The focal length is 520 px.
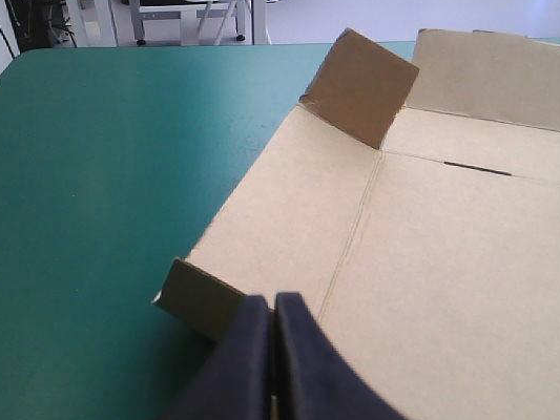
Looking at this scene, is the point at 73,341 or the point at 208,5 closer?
the point at 73,341

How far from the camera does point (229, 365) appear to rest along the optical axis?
8.6cm

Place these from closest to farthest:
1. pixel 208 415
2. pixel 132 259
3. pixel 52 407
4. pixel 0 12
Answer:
pixel 208 415, pixel 52 407, pixel 132 259, pixel 0 12

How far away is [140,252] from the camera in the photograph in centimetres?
40.0

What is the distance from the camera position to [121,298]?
36.4 centimetres

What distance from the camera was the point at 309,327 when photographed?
101 millimetres

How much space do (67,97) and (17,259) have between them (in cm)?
27.2

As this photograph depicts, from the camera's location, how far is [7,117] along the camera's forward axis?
56.1 cm

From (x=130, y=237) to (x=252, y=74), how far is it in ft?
1.055

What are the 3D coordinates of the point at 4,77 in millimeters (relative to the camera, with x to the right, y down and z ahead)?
(-342, -165, 639)

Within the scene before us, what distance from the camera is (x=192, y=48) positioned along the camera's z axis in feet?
2.344

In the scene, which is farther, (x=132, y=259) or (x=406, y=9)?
(x=406, y=9)

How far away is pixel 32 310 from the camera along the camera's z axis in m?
0.355

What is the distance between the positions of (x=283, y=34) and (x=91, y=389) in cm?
273.4

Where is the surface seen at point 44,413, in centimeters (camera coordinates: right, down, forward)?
(-13.4, 11.6, 29.8)

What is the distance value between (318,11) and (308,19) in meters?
0.159

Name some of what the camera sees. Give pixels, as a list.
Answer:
- box (439, 254)

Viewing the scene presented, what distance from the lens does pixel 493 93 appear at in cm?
46.9
